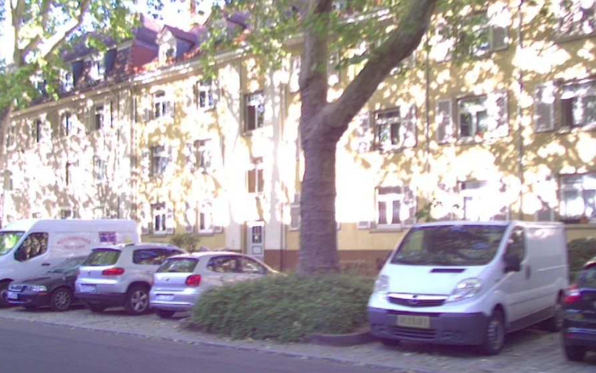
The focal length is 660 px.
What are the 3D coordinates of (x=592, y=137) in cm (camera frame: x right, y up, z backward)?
(906, 143, -2104)

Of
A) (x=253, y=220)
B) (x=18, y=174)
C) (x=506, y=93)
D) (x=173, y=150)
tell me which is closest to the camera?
(x=506, y=93)

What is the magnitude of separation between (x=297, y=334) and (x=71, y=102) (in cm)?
3151

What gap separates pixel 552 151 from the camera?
71.4 ft

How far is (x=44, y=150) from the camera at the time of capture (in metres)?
40.8

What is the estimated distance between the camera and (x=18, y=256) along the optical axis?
17430 mm

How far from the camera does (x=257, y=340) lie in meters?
10.9

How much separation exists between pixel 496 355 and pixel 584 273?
1574 mm

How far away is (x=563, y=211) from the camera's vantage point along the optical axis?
21547mm

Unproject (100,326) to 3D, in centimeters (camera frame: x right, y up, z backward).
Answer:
(-431, -295, -1401)

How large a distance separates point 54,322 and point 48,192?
27621 millimetres

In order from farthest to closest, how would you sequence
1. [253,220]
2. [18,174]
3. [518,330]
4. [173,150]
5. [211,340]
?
1. [18,174]
2. [173,150]
3. [253,220]
4. [211,340]
5. [518,330]

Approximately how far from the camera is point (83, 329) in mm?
13410

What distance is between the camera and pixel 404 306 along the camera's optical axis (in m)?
9.44

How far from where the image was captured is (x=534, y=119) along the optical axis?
22190 millimetres

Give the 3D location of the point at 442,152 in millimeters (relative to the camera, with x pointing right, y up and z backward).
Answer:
(5165, 1146, -24179)

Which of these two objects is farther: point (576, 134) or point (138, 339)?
point (576, 134)

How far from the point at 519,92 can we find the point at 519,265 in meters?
14.1

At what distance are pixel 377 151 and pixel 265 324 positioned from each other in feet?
52.4

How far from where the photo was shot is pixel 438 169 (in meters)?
24.2

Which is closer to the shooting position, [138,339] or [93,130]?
[138,339]

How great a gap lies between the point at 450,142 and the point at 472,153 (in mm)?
914

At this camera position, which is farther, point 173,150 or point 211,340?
point 173,150
